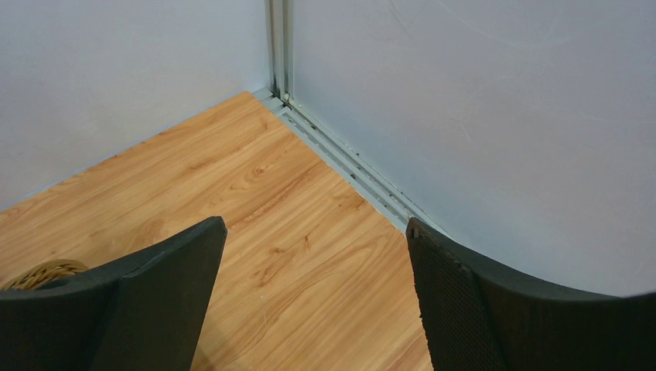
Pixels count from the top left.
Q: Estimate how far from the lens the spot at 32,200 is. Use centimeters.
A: Around 42.1 centimetres.
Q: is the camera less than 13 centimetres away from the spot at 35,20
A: nope
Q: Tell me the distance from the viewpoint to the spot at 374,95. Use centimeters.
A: The camera is 45.6 centimetres from the spot at 374,95.
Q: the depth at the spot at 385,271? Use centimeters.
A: 40.6 centimetres from the camera.
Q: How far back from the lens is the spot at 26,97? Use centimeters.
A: 35.2 centimetres or so.
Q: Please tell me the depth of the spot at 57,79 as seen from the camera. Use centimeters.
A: I'd estimate 36.1 centimetres.
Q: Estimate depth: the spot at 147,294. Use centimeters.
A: 8.9 centimetres or so.
